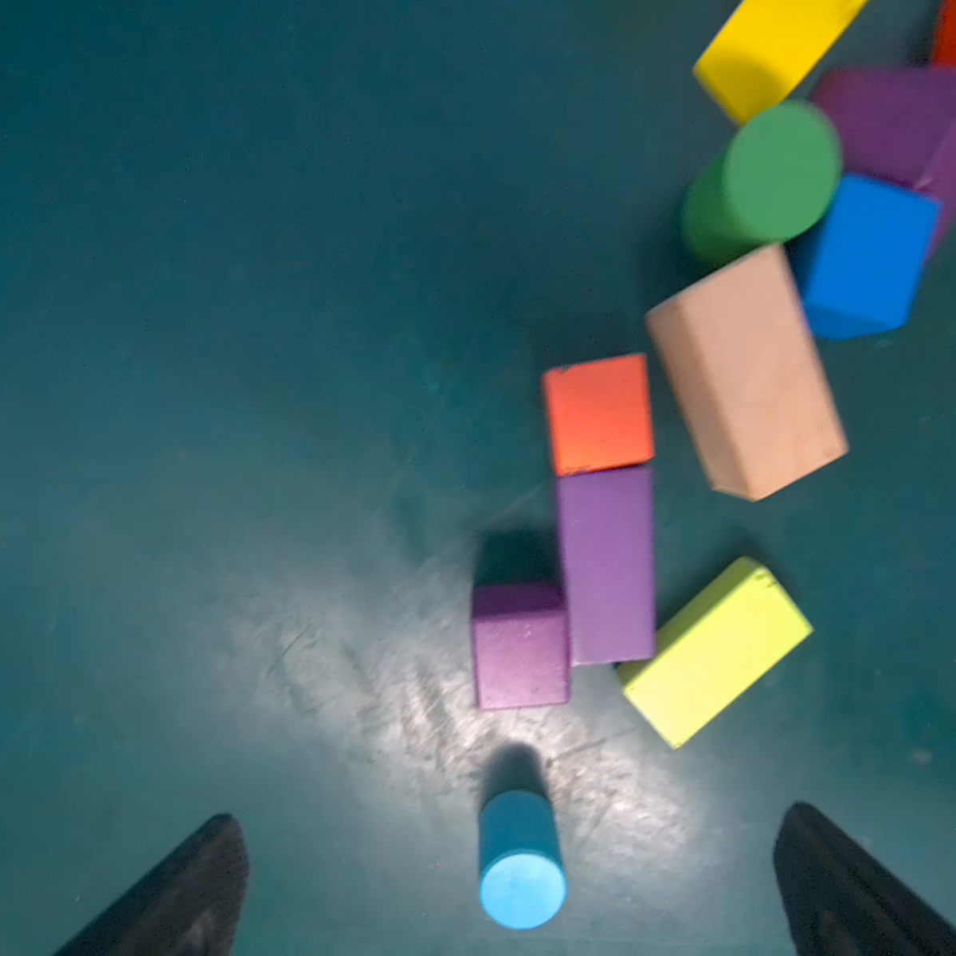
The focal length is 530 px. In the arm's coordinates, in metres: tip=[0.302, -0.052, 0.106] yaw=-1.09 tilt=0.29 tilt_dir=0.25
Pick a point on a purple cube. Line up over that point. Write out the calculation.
Purple cube: pixel (519, 646)
Where the gripper would land: (491, 652)
Error right in the image ≈ 0.009 m
Error up in the image ≈ 0.001 m
Image right, in the arm's axes = (cos(yaw), sin(yaw)) = (cos(-1.09), sin(-1.09)) = (0.462, -0.887)
Image up, in the arm's axes = (-sin(yaw), cos(yaw)) = (0.887, 0.462)
Move = error right × image right + error up × image up = 0.009 × (0.462, -0.887) + 0.001 × (0.887, 0.462) = (0.005, -0.008) m
New position = tip + move = (0.302, -0.052) + (0.005, -0.008) = (0.307, -0.060) m
Distance to move = √(0.005² + (-0.008)²) = 0.009 m
Lined up already (within 0.02 m)? 0.009 < 0.02, so yes
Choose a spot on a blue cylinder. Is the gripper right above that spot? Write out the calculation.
Blue cylinder: pixel (517, 860)
Where the gripper would land: (491, 652)
Error right in the image ≈ 0.007 m
Error up in the image ≈ -0.068 m
Image right, in the arm's axes = (cos(yaw), sin(yaw)) = (cos(-1.09), sin(-1.09)) = (0.462, -0.887)
Image up, in the arm's axes = (-sin(yaw), cos(yaw)) = (0.887, 0.462)
Move = error right × image right + error up × image up = 0.007 × (0.462, -0.887) + (-0.068) × (0.887, 0.462) = (-0.057, -0.038) m
New position = tip + move = (0.302, -0.052) + (-0.057, -0.038) = (0.245, -0.090) m
Distance to move = √((-0.057)² + (-0.038)²) = 0.069 m
Lined up (within 0.02 m)? 0.069 ≥ 0.02, so no
